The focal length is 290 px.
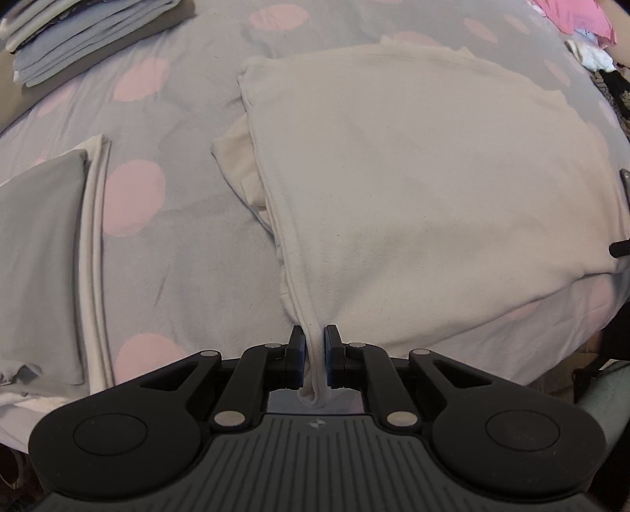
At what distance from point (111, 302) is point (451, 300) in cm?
25.4

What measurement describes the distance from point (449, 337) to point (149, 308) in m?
0.23

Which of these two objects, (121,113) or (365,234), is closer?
(365,234)

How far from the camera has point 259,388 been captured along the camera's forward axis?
0.07 metres

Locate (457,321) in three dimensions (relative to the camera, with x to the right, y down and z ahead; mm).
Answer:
(95, 39, 178)

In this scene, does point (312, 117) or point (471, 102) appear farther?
point (471, 102)

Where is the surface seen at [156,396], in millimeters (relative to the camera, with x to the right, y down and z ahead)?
(-42, 35, 63)

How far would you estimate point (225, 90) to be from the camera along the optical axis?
0.23m

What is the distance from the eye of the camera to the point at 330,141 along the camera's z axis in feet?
0.69

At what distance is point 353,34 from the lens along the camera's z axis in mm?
267

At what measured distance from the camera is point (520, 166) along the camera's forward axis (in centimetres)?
22.9

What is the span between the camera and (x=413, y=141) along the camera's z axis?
0.726 feet

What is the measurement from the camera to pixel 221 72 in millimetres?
241

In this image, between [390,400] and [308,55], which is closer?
[390,400]

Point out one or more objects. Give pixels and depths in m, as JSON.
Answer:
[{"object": "polka-dot bedsheet", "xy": [165, 252], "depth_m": 0.204}, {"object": "cream sweatshirt", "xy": [414, 189], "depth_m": 0.204}]

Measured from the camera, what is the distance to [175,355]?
0.625 ft

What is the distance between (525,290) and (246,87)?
0.29m

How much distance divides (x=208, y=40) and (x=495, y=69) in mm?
354
